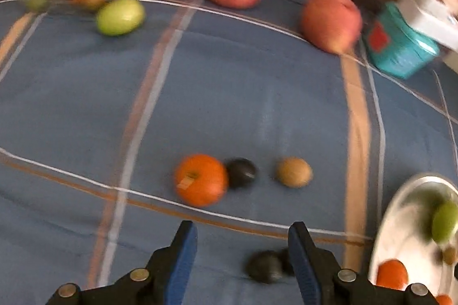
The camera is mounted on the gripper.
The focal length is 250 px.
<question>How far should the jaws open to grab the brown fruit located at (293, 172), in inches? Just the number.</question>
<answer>1.2</answer>
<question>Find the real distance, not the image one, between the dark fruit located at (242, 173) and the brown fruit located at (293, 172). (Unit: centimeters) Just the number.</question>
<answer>4.1</answer>
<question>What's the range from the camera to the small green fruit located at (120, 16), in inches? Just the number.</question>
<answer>7.9</answer>
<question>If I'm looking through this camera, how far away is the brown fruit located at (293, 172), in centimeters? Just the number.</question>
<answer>19.4</answer>
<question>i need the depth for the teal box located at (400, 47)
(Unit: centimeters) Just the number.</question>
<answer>25.4</answer>
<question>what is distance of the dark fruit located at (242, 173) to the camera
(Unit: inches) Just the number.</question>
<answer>7.2</answer>
